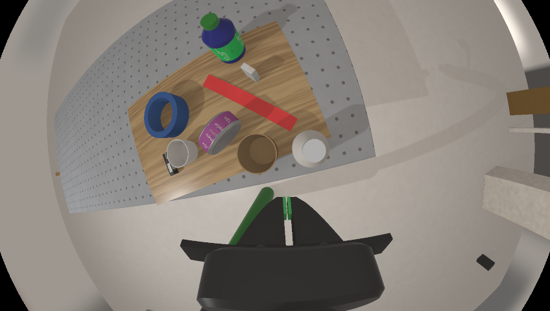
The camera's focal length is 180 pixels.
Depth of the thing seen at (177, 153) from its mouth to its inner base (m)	0.044 meters
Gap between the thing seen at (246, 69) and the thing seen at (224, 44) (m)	0.039 meters
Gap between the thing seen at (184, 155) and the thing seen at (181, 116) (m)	0.018 meters
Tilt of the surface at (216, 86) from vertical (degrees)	90 deg
